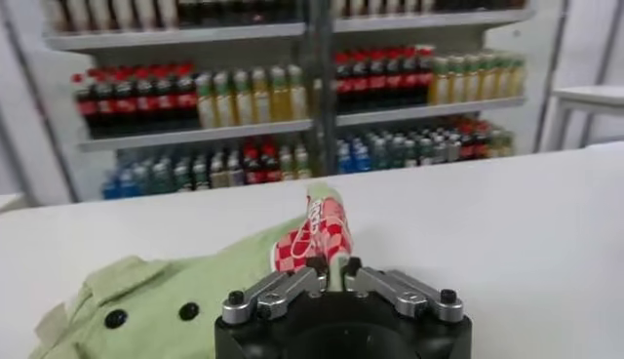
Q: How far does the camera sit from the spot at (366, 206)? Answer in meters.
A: Approximately 0.443 m
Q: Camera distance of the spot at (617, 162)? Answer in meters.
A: Approximately 0.526 m
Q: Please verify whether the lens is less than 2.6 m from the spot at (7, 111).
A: Yes
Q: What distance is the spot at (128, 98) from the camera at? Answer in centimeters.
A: Approximately 118.5 cm
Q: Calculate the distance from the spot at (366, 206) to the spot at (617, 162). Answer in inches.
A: Approximately 17.4 in
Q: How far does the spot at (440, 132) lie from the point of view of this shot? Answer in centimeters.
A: Approximately 154.4 cm
